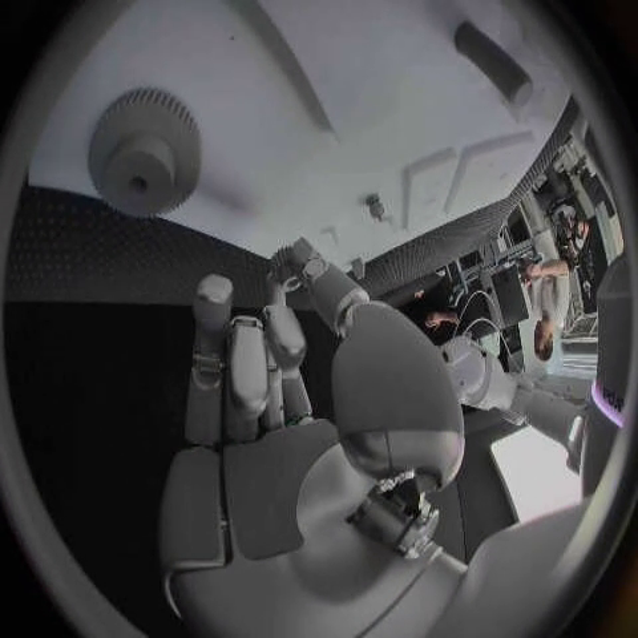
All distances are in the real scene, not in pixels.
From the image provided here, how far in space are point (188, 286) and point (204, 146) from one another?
0.156m

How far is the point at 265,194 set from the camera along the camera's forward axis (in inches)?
4.53

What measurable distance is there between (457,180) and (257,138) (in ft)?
0.637

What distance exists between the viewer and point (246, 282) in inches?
9.37

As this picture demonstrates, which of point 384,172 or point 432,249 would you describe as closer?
point 384,172

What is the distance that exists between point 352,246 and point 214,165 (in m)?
0.196

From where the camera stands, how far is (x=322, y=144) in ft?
0.300

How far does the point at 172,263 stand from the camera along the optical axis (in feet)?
0.451

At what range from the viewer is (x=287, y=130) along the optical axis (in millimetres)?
78

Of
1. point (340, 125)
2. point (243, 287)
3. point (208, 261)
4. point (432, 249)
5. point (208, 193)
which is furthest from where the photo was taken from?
point (432, 249)

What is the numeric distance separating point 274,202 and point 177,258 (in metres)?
0.101

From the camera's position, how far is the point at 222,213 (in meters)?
0.114

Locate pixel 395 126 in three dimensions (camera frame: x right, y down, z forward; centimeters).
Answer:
(5.3, -10.0, 8.5)

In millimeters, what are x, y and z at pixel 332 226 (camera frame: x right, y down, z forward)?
(21, -77, 181)

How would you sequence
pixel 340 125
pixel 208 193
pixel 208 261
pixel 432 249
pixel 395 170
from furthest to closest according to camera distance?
pixel 432 249, pixel 208 261, pixel 395 170, pixel 208 193, pixel 340 125

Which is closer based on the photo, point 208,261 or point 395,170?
point 395,170

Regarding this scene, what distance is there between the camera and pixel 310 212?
14.9 centimetres

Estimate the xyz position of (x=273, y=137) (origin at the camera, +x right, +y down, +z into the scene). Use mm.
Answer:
(-22, -80, 79)

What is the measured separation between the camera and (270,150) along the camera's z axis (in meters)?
0.086

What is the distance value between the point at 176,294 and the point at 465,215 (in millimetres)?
459

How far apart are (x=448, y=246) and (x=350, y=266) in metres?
0.301

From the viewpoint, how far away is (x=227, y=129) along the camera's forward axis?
0.065 m

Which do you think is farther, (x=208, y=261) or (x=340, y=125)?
(x=208, y=261)
